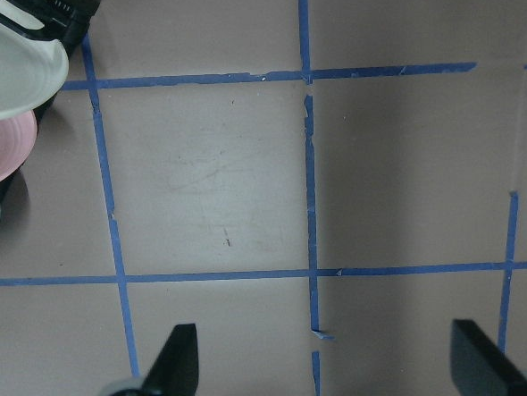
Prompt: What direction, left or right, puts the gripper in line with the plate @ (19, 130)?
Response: Left

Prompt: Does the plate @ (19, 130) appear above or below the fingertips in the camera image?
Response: Above

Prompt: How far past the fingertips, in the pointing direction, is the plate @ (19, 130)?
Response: 10.8 in

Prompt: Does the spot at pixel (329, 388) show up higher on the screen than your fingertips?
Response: No

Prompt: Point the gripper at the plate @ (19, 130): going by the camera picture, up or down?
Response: Up

